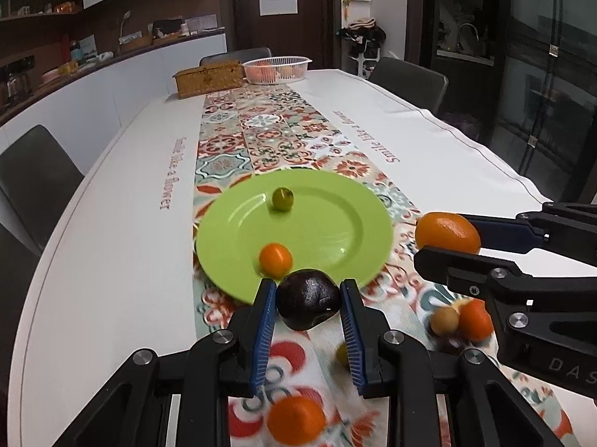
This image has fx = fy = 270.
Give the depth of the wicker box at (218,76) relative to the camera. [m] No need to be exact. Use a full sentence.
Relative to the camera, the wicker box at (218,76) sits at a depth of 0.85m.
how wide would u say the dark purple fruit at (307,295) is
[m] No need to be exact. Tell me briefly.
The dark purple fruit at (307,295) measures 0.03m across.
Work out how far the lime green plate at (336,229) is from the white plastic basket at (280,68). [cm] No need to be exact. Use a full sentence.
As the crow flies, the lime green plate at (336,229) to the white plastic basket at (280,68) is 81cm.
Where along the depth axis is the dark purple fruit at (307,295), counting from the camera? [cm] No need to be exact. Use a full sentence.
The camera is separated from the dark purple fruit at (307,295) by 11cm.
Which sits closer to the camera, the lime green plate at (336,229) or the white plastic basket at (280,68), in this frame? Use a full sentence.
Looking at the lime green plate at (336,229) and the white plastic basket at (280,68), the camera sits closer to the lime green plate.
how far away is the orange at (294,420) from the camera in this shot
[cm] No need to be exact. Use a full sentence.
In camera coordinates, the orange at (294,420) has a depth of 14cm.
